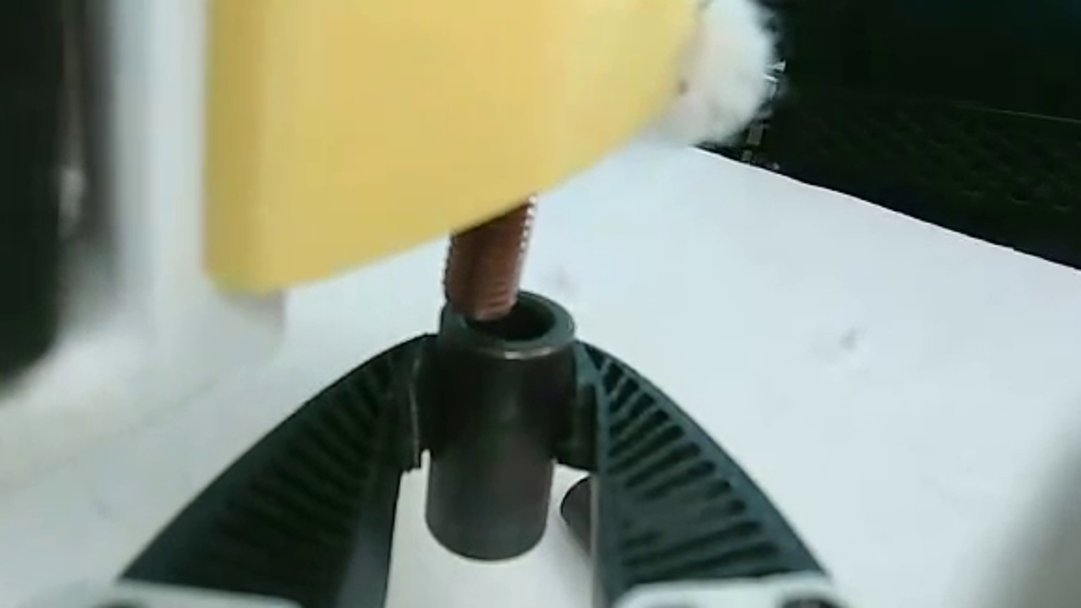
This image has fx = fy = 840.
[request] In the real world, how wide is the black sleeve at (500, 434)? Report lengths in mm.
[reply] 22 mm.
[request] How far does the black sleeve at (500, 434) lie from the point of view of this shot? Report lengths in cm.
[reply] 12 cm.
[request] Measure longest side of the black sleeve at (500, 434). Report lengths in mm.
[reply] 40 mm.
